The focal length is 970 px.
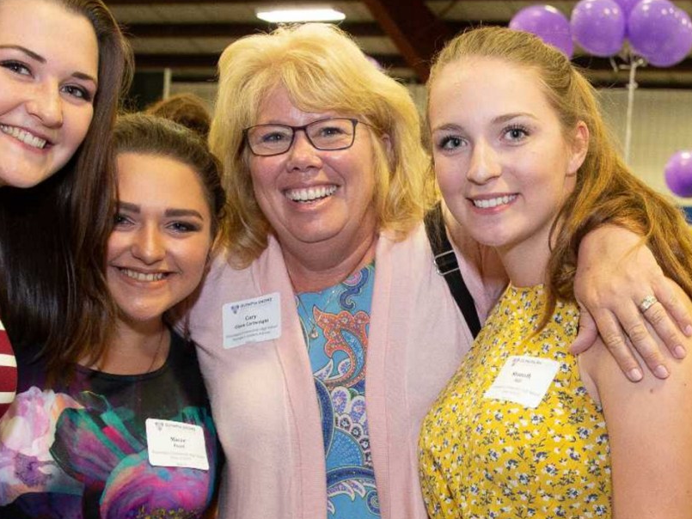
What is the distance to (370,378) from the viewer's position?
2360 mm

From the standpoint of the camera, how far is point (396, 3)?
11.3 meters

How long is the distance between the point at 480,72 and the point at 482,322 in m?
0.70

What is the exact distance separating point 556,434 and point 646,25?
5945 millimetres

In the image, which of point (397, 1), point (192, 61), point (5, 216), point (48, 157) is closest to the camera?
point (48, 157)

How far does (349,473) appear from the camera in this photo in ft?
7.72

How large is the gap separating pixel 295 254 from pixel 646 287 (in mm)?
1102

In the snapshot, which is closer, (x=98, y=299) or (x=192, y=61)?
(x=98, y=299)

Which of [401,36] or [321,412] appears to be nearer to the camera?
[321,412]

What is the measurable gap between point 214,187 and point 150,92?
8.09 m

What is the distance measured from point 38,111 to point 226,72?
34.6 inches

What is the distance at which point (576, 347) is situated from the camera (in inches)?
70.9

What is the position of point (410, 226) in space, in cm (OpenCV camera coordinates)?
(17, -9, 256)

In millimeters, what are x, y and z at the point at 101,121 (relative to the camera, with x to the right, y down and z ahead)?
(-542, -306, 2130)

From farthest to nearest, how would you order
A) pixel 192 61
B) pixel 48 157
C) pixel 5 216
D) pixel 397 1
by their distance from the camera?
pixel 192 61
pixel 397 1
pixel 5 216
pixel 48 157

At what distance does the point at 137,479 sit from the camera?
2260 millimetres

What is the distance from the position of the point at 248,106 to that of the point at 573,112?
0.88 m

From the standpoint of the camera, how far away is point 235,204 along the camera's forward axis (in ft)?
8.70

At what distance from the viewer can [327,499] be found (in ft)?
7.66

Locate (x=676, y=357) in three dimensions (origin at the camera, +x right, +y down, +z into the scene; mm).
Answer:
(557, 165, 1639)

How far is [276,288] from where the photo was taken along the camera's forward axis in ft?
8.26

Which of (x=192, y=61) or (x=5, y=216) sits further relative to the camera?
(x=192, y=61)

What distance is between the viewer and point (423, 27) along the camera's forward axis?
38.6 ft
